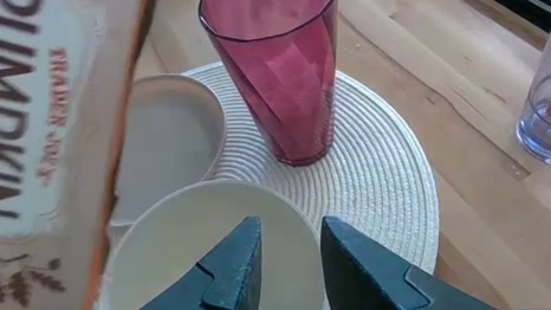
Q: Is the separation between the spot at (205, 115) and the camera under 30 centimetres? Yes or no?
A: No
Q: Quick one: depth of the pink cup seen at (271, 56)?
A: Approximately 23.8 centimetres
Q: Looking at this photo, what's the depth of the round white ribbed mat seen at (383, 162)?
A: Approximately 33.9 centimetres
Q: How much more distant from the viewpoint is the spot at (426, 14) than the spot at (493, 244)?
A: Approximately 15.2 centimetres
Q: Find the depth of the spot at (543, 161).
A: Approximately 31.4 centimetres
Q: In terms of distance to the camera, which is greater: the spot at (303, 290) or the spot at (352, 83)?
A: The spot at (352, 83)
Q: I'd like the distance from the camera to the spot at (417, 241).
A: Approximately 29.4 centimetres
